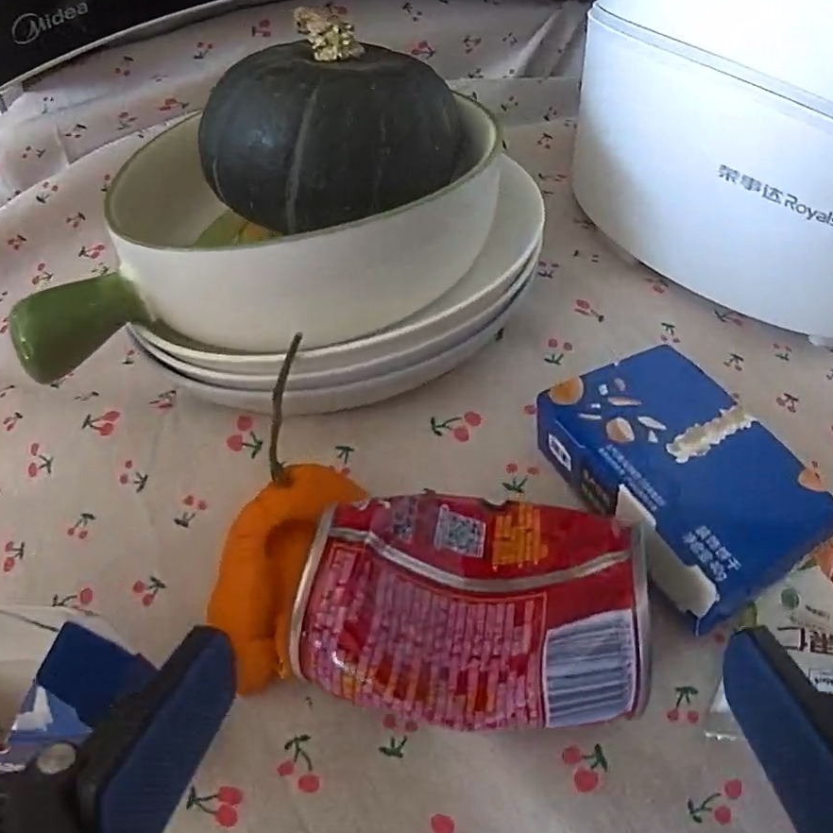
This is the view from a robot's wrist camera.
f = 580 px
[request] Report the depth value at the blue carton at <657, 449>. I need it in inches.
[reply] 6.6 inches
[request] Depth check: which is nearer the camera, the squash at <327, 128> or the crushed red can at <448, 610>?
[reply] The crushed red can
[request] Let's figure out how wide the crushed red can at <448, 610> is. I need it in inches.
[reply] 3.0 inches
